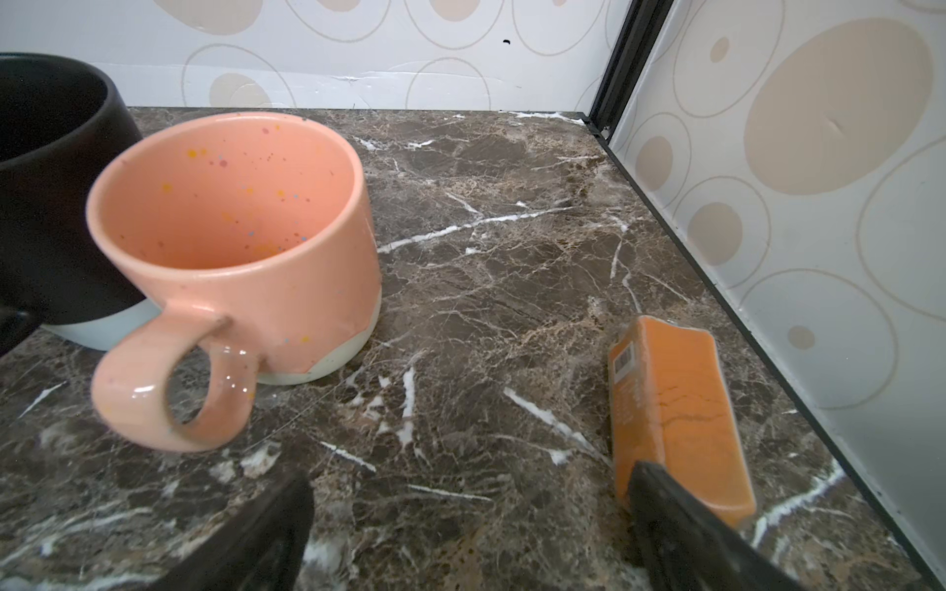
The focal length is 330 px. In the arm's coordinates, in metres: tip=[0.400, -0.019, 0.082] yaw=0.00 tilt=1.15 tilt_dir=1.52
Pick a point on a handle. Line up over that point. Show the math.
Handle: at (133, 372)
Spot straight below the gripper: (452, 517)
Offset right in the image ≈ -0.093 m
Offset up in the image ≈ 0.022 m
Image right, in the arm's axes = (cos(yaw), sin(yaw)) = (cos(0.00), sin(0.00)) = (1.000, 0.000)
Image up, in the arm's axes = (-sin(yaw), cos(yaw)) = (0.000, 1.000)
Move = offset right × image right + offset up × image up = -0.093 × (1.000, 0.000) + 0.022 × (0.000, 1.000) = (-0.093, 0.022) m
Goal = tip + move = (0.400, -0.019) + (-0.093, 0.022) = (0.307, 0.003) m
Length of the move = √((-0.093)² + 0.022²) = 0.096 m
Already lined up (within 0.02 m)? 0.096 ≥ 0.02, so no
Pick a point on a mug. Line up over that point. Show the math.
Mug: at (228, 212)
Spot straight below the gripper: (452, 517)
Offset right in the image ≈ -0.118 m
Offset up in the image ≈ 0.113 m
Image right, in the arm's axes = (cos(yaw), sin(yaw)) = (cos(0.00), sin(0.00)) = (1.000, 0.000)
Image up, in the arm's axes = (-sin(yaw), cos(yaw)) = (0.000, 1.000)
Move = offset right × image right + offset up × image up = -0.118 × (1.000, 0.000) + 0.113 × (0.000, 1.000) = (-0.118, 0.113) m
Goal = tip + move = (0.400, -0.019) + (-0.118, 0.113) = (0.282, 0.094) m
Length of the move = √((-0.118)² + 0.113²) = 0.163 m
Already lined up (within 0.02 m)? 0.163 ≥ 0.02, so no
